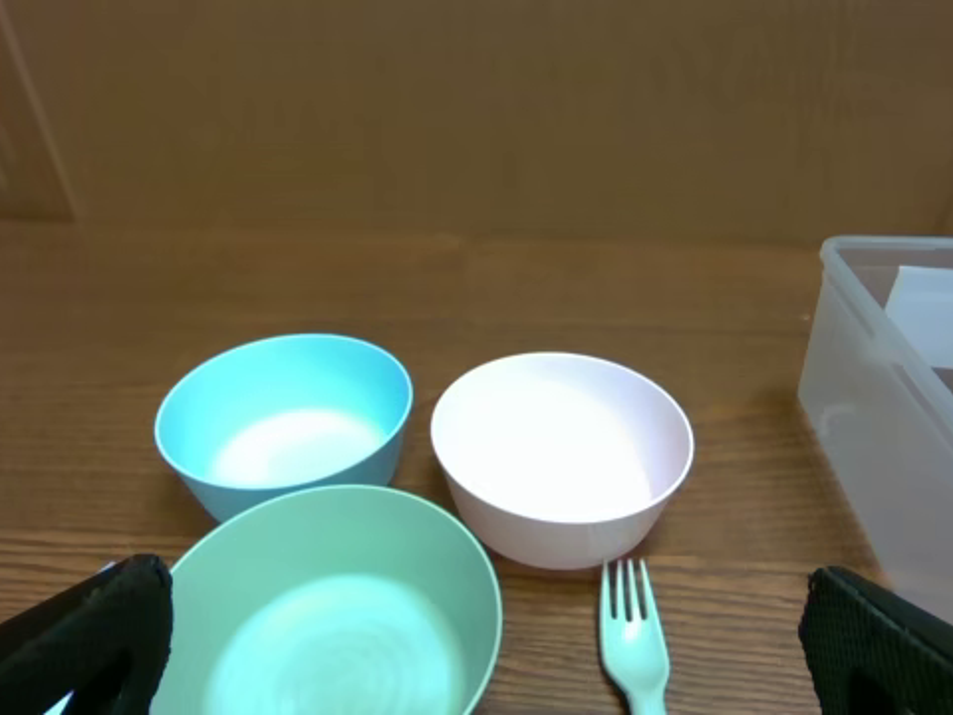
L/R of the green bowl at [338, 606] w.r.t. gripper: left
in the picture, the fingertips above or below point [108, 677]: above
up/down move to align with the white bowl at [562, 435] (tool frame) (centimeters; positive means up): -11.6
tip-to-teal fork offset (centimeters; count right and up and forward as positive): [5.5, -13.4, 10.3]
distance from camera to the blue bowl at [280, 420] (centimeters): 36.0
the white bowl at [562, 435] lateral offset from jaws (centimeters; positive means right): 3.8
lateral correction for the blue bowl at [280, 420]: left
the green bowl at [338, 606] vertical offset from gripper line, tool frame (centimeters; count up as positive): -13.4
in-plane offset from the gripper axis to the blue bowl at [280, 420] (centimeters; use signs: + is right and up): [-11.8, -11.6]
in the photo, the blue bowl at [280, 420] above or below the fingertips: above
